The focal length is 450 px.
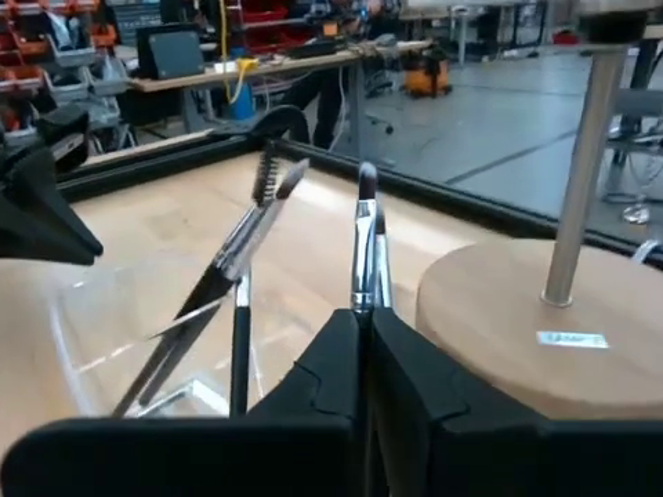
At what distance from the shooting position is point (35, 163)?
28.6cm

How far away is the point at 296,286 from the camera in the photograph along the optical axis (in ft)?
1.02

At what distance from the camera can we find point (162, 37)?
1.93 m

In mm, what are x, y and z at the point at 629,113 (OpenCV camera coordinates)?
(1552, -703, 2370)

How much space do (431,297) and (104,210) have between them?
365 millimetres

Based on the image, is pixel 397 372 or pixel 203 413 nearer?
pixel 397 372

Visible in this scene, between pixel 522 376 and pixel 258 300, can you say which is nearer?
pixel 522 376

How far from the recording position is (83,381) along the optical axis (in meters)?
0.24

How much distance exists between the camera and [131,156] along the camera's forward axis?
0.56m

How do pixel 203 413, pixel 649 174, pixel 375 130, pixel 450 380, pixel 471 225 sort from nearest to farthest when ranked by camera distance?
pixel 450 380 → pixel 203 413 → pixel 471 225 → pixel 649 174 → pixel 375 130

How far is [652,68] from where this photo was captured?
2503 millimetres

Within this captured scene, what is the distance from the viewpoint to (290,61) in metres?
2.25

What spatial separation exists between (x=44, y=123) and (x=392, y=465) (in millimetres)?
361

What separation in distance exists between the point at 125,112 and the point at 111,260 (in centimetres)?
183.3

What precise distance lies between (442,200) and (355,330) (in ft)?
1.10

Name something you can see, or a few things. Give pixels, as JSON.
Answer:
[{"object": "thin dark sticks", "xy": [365, 236]}]

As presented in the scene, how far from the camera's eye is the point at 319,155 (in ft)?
1.70

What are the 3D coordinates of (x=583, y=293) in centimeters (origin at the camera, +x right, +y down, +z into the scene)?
(12.6, 2.2, 22.6)
